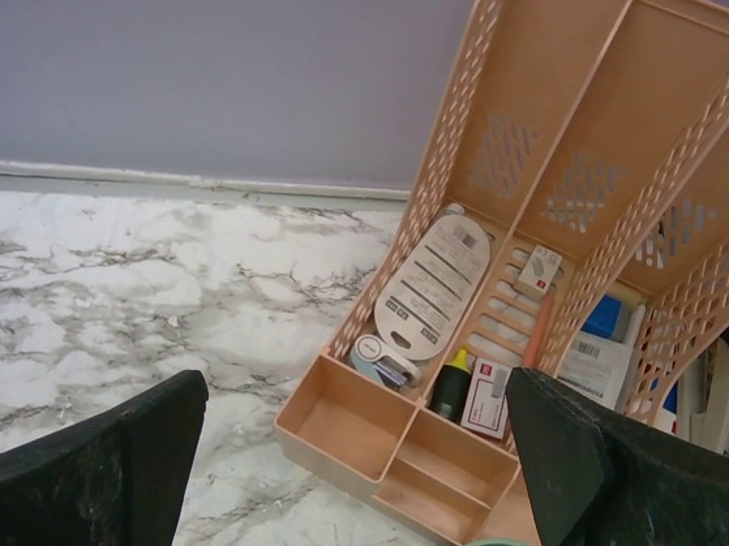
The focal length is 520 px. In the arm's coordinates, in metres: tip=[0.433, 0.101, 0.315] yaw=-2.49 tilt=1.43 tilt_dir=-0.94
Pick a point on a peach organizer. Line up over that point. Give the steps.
Peach organizer: at (616, 133)
Where the gripper would land: (334, 534)
Error right in the image ≈ 0.213 m
Error up in the image ≈ 0.269 m
Image right, in the arm's axes = (cos(yaw), sin(yaw)) = (cos(-2.49), sin(-2.49)) = (-0.795, -0.606)
Image up, in the arm's axes = (-sin(yaw), cos(yaw)) = (0.606, -0.795)
Move = error right × image right + error up × image up = 0.213 × (-0.795, -0.606) + 0.269 × (0.606, -0.795) = (-0.006, -0.343) m
Target = tip + move = (0.433, 0.101) + (-0.006, -0.343) = (0.427, -0.242) m
Length of the move = √((-0.006)² + (-0.343)²) = 0.343 m
Already lined up (within 0.02 m)? 0.343 ≥ 0.02, so no
